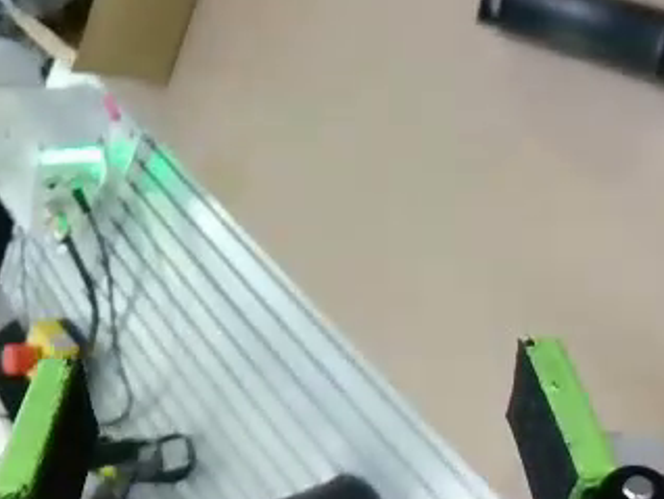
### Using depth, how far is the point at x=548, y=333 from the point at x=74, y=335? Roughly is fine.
Approx. 73 cm.

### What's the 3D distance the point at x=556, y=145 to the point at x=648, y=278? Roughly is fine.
Approx. 8 cm.

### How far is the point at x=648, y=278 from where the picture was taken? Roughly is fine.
Approx. 34 cm.

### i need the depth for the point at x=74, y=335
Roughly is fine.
Approx. 96 cm.

